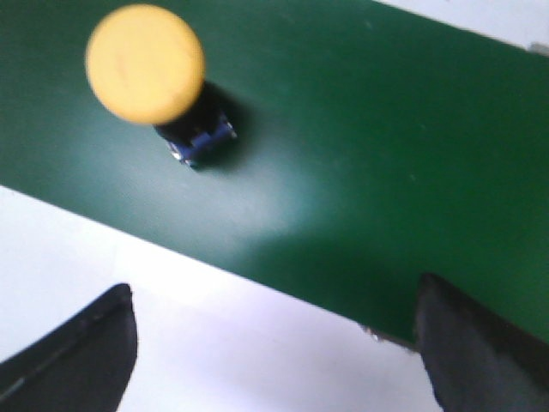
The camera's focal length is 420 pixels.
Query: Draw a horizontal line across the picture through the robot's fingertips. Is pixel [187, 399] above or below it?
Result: below
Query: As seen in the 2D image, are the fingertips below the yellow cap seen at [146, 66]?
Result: yes
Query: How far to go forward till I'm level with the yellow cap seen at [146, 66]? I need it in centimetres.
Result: about 2.4 cm
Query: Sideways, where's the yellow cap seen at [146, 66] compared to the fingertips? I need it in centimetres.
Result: left: 3.6 cm
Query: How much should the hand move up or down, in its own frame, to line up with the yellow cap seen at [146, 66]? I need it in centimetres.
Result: up: 6.4 cm
